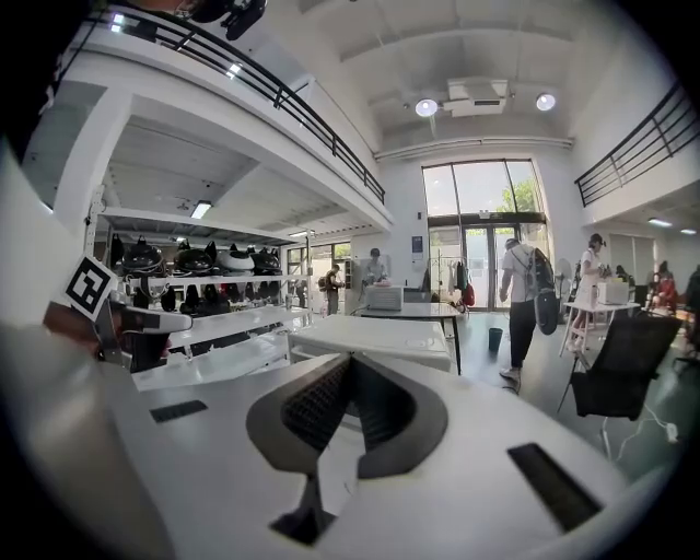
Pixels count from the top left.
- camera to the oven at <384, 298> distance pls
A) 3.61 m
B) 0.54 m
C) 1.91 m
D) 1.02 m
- C)
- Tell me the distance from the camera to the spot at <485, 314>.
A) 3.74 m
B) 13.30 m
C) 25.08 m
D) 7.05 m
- A)
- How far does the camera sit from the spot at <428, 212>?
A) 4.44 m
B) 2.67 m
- A)
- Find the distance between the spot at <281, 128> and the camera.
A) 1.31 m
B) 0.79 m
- A)
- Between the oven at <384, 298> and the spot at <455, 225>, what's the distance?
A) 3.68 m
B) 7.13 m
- A)
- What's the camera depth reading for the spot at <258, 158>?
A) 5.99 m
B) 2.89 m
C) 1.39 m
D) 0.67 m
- C)
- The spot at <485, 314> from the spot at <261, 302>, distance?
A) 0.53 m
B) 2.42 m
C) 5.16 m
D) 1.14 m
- C)
